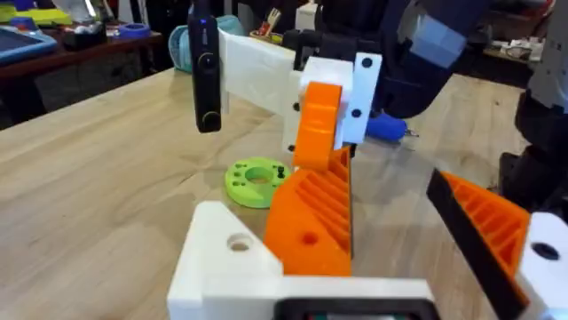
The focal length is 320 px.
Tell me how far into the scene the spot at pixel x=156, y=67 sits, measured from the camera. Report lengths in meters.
2.06 m
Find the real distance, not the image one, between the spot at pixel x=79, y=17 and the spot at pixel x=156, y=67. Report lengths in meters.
0.75 m
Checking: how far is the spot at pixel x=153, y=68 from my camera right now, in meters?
2.12 m
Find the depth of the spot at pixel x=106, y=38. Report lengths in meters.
1.20 m
